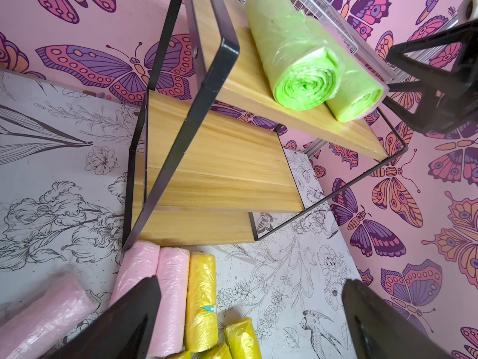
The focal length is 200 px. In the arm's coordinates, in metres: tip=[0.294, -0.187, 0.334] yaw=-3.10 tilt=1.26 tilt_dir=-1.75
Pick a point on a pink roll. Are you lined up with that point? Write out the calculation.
Pink roll: pixel (32, 332)
Going straight down, the gripper lands at: (130, 343)
Offset right in the picture: about -0.111 m
Offset up in the picture: about 0.003 m
Picture right, in the arm's axes = (cos(yaw), sin(yaw)) = (cos(-3.10), sin(-3.10)) = (-0.999, -0.042)
Picture up, in the arm's axes = (-sin(yaw), cos(yaw)) = (0.042, -0.999)
Move = offset right * picture right + offset up * picture up = -0.111 * (-0.999, -0.042) + 0.003 * (0.042, -0.999) = (0.111, 0.002) m
Target = tip + move = (0.294, -0.187) + (0.111, 0.002) = (0.405, -0.185) m
Distance to move = sqrt(0.111^2 + 0.002^2) = 0.111 m
Lined up (within 0.02 m)? 0.111 >= 0.02, so no
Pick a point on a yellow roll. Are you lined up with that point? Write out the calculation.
Yellow roll: pixel (201, 328)
Going straight down, the gripper lands at: (130, 343)
Offset right in the picture: about 0.089 m
Offset up in the picture: about 0.018 m
Picture right, in the arm's axes = (cos(yaw), sin(yaw)) = (cos(-3.10), sin(-3.10)) = (-0.999, -0.042)
Picture up, in the arm's axes = (-sin(yaw), cos(yaw)) = (0.042, -0.999)
Move = offset right * picture right + offset up * picture up = 0.089 * (-0.999, -0.042) + 0.018 * (0.042, -0.999) = (-0.088, -0.022) m
Target = tip + move = (0.294, -0.187) + (-0.088, -0.022) = (0.206, -0.209) m
Distance to move = sqrt((-0.088)^2 + (-0.022)^2) = 0.091 m
Lined up (within 0.02 m)? 0.091 >= 0.02, so no
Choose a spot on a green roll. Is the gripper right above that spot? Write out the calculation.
Green roll: pixel (303, 66)
Going straight down, the gripper lands at: (130, 343)
Offset right in the picture: about 0.005 m
Offset up in the picture: about 0.128 m
Picture right, in the arm's axes = (cos(yaw), sin(yaw)) = (cos(-3.10), sin(-3.10)) = (-0.999, -0.042)
Picture up, in the arm's axes = (-sin(yaw), cos(yaw)) = (0.042, -0.999)
Move = offset right * picture right + offset up * picture up = 0.005 * (-0.999, -0.042) + 0.128 * (0.042, -0.999) = (0.000, -0.128) m
Target = tip + move = (0.294, -0.187) + (0.000, -0.128) = (0.294, -0.315) m
Distance to move = sqrt(0.000^2 + (-0.128)^2) = 0.128 m
Lined up (within 0.02 m)? 0.128 >= 0.02, so no
